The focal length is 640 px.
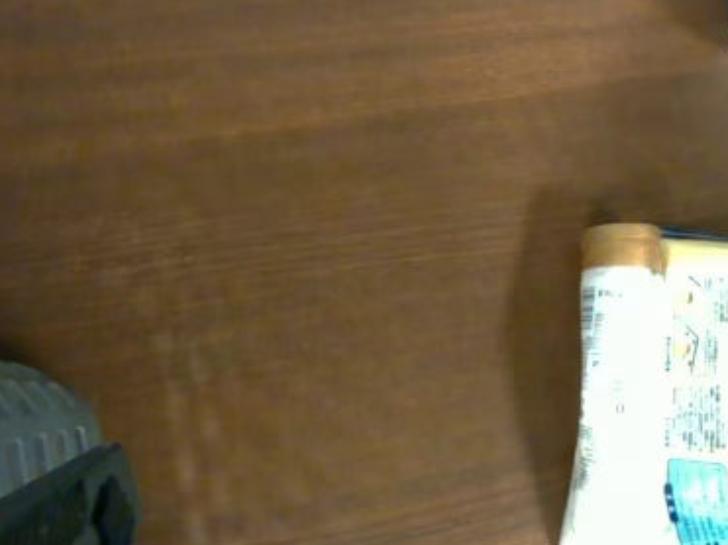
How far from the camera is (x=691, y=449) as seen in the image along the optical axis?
1.122 feet

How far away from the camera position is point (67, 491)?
0.280ft

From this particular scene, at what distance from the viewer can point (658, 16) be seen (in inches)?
16.59

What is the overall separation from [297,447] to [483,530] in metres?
0.126

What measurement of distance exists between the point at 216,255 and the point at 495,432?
0.687 ft

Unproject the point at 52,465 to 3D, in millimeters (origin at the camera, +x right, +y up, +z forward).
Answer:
(-152, -95, 342)

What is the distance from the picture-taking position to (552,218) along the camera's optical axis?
0.411 metres

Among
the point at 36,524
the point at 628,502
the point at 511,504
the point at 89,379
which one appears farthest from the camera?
the point at 89,379

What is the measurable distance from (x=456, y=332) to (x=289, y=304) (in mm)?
107

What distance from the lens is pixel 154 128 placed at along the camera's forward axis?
17.19 inches

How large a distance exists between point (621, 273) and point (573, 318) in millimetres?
61

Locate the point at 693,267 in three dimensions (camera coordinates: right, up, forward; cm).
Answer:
(19.0, 0.3, 34.4)

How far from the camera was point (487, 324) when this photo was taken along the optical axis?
406 mm

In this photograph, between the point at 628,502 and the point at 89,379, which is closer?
the point at 628,502

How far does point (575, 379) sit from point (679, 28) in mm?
259

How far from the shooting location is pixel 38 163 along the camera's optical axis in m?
0.439

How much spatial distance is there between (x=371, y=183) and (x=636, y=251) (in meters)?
0.174

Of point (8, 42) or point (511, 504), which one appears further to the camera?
point (8, 42)

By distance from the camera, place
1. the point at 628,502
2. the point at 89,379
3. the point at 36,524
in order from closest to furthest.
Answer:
1. the point at 36,524
2. the point at 628,502
3. the point at 89,379

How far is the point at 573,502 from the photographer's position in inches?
14.21

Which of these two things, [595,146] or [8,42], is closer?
[595,146]

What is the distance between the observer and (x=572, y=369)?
0.398m

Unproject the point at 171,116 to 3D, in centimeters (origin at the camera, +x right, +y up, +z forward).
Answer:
(-12.4, 10.3, 43.7)
